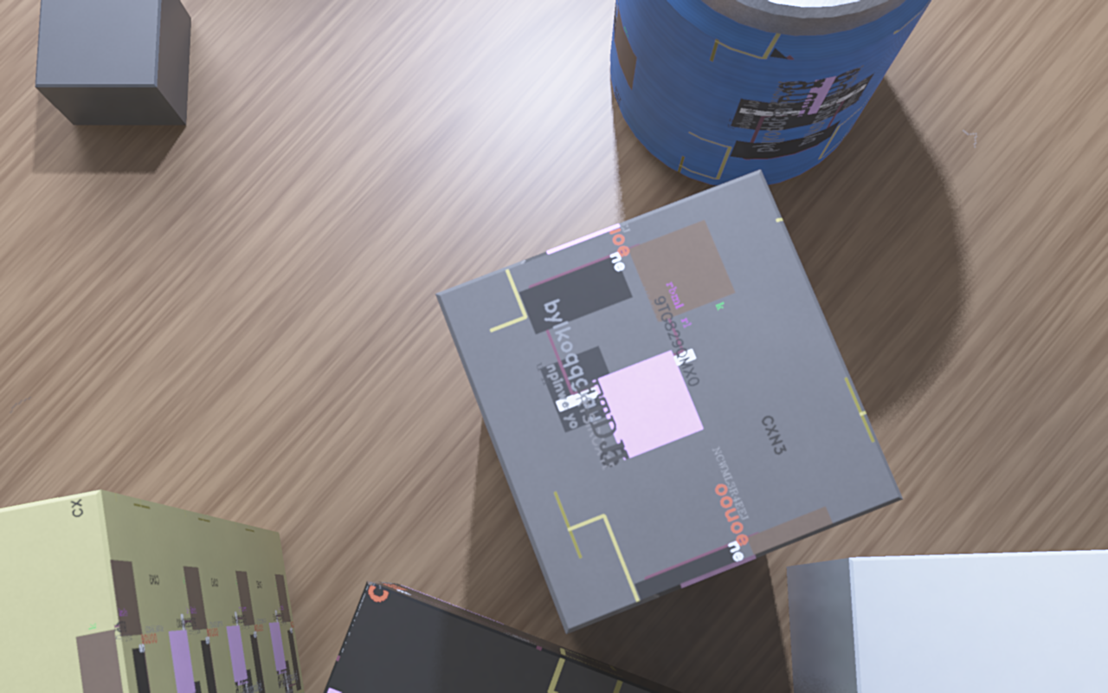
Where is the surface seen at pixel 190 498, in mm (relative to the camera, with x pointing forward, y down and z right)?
(461, 49, -117)

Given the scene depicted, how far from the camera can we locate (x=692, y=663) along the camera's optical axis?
1.483 ft

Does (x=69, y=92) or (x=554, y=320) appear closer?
(x=554, y=320)

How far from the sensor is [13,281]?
0.47 m

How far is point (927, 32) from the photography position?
0.49 metres

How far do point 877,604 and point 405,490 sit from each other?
16.6 cm

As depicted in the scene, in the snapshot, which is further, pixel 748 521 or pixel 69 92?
pixel 69 92

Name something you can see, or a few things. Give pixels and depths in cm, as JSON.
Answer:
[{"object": "box", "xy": [666, 400], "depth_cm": 27.7}]

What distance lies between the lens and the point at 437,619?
1.242 feet

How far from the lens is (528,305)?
0.920ft

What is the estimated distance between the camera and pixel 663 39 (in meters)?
0.39

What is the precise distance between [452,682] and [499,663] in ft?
0.04

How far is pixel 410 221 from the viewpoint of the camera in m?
0.48

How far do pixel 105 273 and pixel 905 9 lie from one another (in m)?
0.27

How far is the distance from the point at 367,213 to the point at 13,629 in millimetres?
230

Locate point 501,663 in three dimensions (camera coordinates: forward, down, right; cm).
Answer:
(37.7, 8.3, -1.4)

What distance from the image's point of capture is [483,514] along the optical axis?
1.509ft
